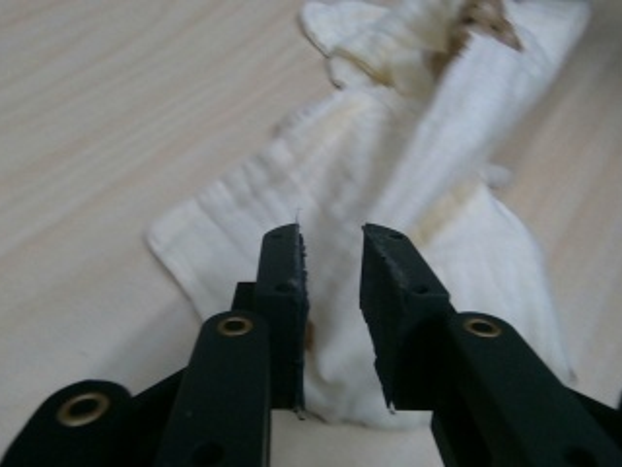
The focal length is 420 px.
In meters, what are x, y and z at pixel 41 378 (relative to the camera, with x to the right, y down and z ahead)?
(-0.087, 0.047, 0.133)

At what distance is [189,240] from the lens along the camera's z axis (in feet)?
0.54

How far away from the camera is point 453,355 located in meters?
0.07

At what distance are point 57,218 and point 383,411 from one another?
0.14 metres

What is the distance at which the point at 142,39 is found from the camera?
214 mm

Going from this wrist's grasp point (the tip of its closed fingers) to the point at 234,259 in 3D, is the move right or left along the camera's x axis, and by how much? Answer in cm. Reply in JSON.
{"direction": "left", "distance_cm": 3.5}

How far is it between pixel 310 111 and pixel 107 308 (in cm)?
11.9

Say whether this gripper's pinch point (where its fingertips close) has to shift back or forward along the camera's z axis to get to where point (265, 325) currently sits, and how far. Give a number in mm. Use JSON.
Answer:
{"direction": "back", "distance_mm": 42}

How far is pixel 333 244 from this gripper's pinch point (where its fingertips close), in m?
0.05

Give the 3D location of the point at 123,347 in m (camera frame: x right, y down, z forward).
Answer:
(-0.064, 0.039, 0.141)

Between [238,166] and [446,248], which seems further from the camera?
[238,166]

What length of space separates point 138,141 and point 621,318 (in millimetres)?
216

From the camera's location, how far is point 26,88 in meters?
0.19

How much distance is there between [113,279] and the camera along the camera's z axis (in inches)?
5.99

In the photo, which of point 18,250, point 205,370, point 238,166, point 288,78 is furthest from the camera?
point 288,78

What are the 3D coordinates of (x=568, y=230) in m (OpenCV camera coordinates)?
(0.116, -0.001, 0.194)

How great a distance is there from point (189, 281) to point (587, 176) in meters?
0.20

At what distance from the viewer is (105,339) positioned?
0.14 m

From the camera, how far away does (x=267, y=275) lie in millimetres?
83

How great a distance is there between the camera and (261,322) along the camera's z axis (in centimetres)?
7.2

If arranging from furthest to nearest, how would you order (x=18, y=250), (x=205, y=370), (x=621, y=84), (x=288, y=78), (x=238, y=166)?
(x=621, y=84) → (x=288, y=78) → (x=238, y=166) → (x=18, y=250) → (x=205, y=370)

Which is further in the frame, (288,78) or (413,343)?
(288,78)

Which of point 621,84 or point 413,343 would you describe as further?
point 621,84

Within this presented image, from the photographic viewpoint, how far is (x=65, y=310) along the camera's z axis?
0.14 metres

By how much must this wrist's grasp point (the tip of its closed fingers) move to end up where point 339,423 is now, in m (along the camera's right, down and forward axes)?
(0.004, 0.056, 0.027)

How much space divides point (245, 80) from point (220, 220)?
8.2cm
